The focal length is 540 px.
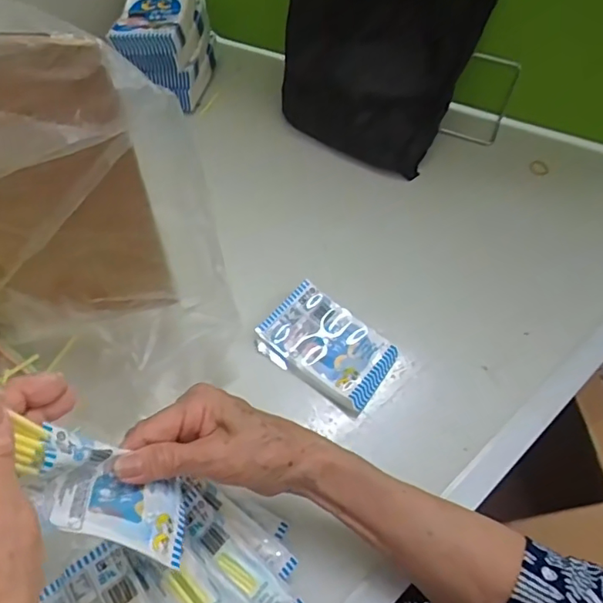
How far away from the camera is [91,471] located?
29.8 cm

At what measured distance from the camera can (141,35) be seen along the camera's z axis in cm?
53.9

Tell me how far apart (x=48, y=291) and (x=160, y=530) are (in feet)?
0.657

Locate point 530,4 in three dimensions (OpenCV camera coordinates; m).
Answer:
(0.282, -0.366, 0.662)

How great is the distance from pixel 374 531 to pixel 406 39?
45.3 cm

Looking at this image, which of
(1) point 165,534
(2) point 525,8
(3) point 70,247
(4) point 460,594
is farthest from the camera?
(2) point 525,8

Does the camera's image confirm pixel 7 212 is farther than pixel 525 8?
No

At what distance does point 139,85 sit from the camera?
275mm

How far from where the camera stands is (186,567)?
13.60 inches

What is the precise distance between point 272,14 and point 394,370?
42.1cm

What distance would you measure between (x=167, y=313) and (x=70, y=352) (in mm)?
96

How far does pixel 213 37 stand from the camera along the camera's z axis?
0.653 metres

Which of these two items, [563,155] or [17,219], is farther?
[563,155]

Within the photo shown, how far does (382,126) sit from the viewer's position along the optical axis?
573 mm

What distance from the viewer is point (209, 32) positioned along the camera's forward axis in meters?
0.648

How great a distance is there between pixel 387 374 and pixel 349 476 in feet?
0.466

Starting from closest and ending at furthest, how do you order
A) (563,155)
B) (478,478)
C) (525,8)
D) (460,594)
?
(460,594), (478,478), (563,155), (525,8)

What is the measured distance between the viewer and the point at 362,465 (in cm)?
34.6

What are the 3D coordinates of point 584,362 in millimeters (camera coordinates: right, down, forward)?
(284, 61, 540)

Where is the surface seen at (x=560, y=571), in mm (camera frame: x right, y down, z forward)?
(159, 166, 331)

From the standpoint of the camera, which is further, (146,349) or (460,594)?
(146,349)

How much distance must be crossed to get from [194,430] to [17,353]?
20.6 centimetres

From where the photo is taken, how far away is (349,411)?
44.4 centimetres
